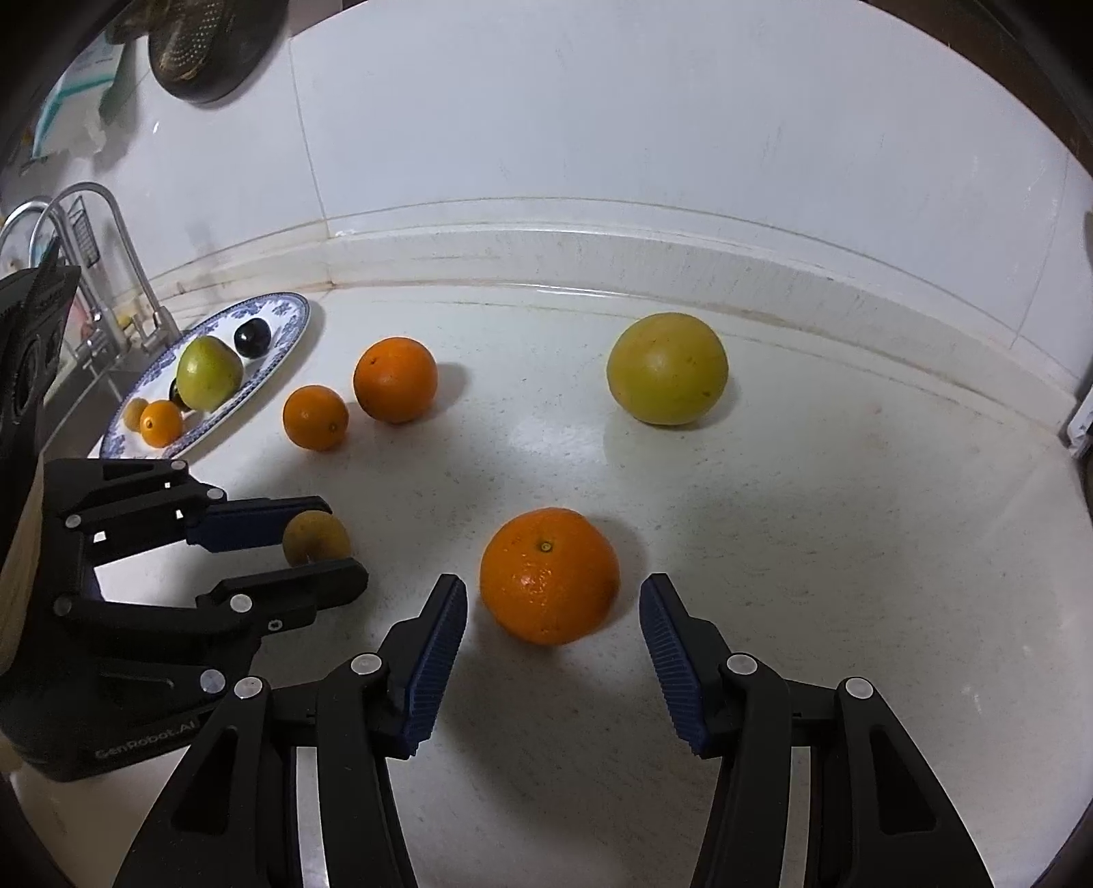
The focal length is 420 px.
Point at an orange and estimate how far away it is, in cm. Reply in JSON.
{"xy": [550, 575], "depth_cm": 10.7}
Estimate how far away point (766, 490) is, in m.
0.159
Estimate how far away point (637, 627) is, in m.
0.127
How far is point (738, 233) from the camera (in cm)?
21.4
